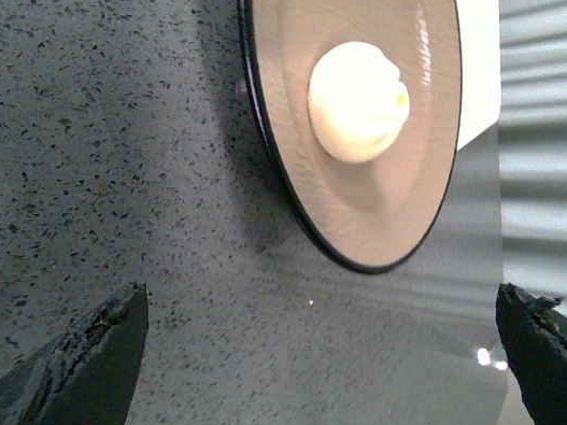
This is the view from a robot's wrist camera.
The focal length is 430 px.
lens-to-pixel (505, 327) distance: 3.9 in
farther from camera (pixel (294, 105) vs pixel (83, 330)): pixel (294, 105)
depth to pixel (319, 75): 7.8 in
pixel (157, 336) camera depth: 6.7 in
pixel (118, 225) camera range: 6.1 in
Euclidean distance pixel (294, 105) to pixel (118, 225): 3.7 in
pixel (499, 156) observed depth: 25.7 in
